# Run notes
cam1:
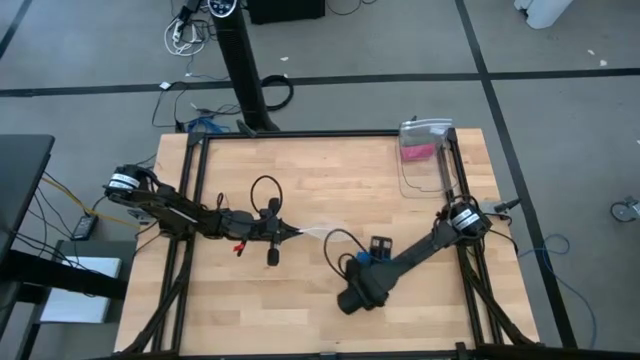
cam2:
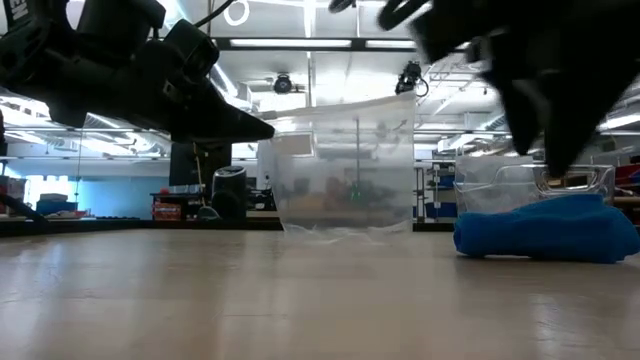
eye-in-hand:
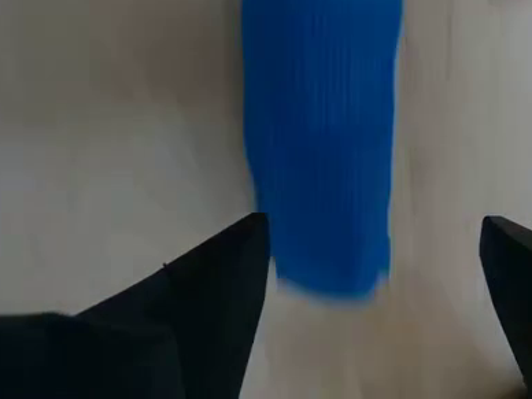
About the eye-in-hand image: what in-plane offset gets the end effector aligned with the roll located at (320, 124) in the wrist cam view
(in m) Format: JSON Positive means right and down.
{"right_m": -0.015, "down_m": -0.017}
